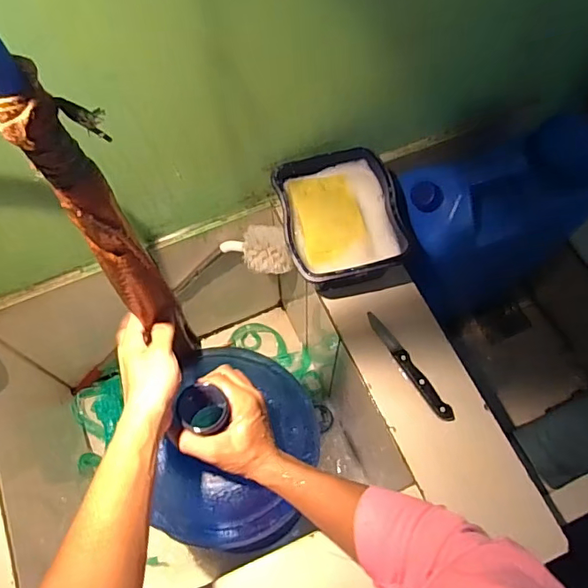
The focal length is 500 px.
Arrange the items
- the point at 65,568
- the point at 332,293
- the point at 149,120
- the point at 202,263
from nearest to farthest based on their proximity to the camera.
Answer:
the point at 65,568 → the point at 149,120 → the point at 332,293 → the point at 202,263

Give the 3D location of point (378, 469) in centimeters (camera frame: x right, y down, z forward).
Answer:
(16.5, 34.1, 94.8)

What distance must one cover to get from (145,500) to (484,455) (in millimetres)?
433

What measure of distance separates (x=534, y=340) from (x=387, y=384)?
0.61 m

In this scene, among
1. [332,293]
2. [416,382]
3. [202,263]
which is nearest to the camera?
[416,382]

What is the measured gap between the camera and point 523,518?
0.59m

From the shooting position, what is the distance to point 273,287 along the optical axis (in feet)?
3.70

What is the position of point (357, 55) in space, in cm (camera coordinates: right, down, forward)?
(8.6, -31.8, 69.0)

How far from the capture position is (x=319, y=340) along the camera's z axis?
1060 millimetres

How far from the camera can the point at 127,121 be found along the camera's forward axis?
595 millimetres

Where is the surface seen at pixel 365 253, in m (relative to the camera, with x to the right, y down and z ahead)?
(0.100, -0.055, 0.697)

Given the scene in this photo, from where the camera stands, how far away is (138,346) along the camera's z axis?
0.49 m

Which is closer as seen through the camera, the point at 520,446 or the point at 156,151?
the point at 156,151

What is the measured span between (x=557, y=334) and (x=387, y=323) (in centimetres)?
56.3

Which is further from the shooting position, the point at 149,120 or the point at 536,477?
the point at 536,477

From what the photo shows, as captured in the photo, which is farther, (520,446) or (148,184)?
(520,446)

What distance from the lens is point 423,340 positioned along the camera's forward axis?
707 mm

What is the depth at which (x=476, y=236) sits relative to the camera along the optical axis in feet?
2.53

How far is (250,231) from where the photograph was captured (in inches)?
31.42

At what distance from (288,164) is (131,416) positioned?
1.458 feet

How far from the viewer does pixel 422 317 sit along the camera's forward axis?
0.72 meters

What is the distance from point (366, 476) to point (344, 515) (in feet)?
1.67

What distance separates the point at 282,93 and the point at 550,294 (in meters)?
0.73
